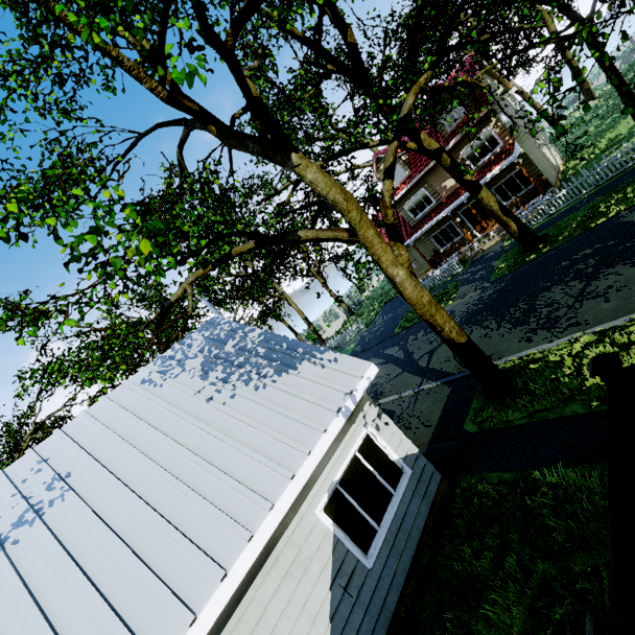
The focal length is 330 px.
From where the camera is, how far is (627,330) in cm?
732

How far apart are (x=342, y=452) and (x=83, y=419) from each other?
208 inches

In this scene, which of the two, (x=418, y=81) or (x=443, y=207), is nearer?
(x=418, y=81)

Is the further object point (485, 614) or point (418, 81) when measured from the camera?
point (418, 81)

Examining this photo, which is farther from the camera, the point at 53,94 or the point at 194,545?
the point at 53,94

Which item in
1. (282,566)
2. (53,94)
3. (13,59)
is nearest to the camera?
(282,566)

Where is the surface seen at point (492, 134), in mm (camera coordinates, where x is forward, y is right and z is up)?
(19659, 10119, 10613)

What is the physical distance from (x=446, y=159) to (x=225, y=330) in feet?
43.7

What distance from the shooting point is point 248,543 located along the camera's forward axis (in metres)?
4.38

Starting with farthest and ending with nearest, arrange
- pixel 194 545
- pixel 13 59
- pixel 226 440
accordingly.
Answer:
pixel 13 59
pixel 226 440
pixel 194 545

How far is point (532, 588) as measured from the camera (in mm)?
4599

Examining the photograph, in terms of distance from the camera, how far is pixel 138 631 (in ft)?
12.4

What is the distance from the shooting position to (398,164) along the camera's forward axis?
2337cm

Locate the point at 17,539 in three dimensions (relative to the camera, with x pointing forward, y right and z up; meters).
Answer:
(4.85, -4.45, -3.29)

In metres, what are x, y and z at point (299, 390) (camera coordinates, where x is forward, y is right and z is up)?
(6.56, -0.37, -1.43)

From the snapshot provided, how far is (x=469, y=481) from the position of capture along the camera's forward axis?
22.7ft

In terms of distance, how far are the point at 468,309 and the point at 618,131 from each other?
1621cm

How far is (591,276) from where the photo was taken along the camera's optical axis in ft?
33.6

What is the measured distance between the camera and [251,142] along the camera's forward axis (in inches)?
308

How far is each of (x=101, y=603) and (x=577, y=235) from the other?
56.4 ft

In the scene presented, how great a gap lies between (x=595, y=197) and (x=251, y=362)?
54.6 ft

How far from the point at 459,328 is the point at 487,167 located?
16.3 metres

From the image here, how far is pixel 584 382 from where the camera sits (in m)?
6.94
